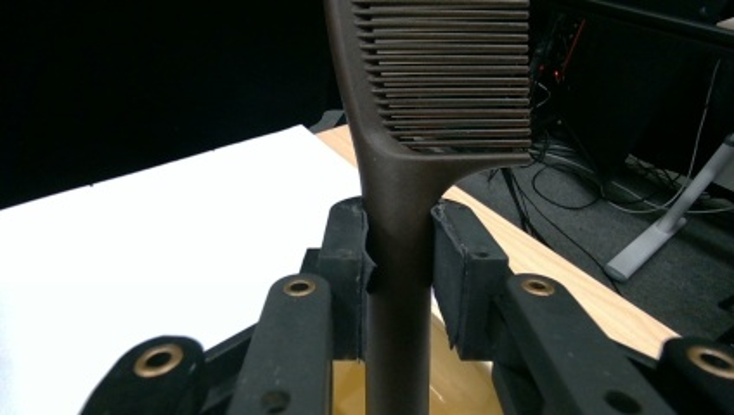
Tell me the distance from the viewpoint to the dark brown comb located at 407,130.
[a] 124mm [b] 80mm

[b]

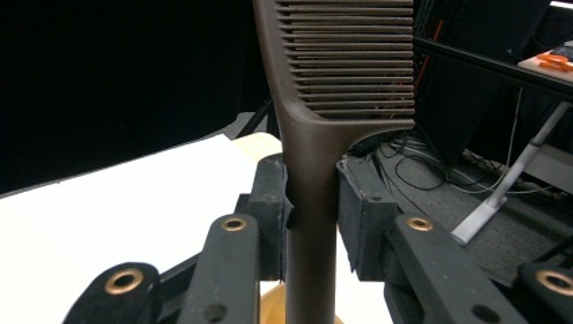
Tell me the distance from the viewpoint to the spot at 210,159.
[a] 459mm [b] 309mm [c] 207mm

[a]

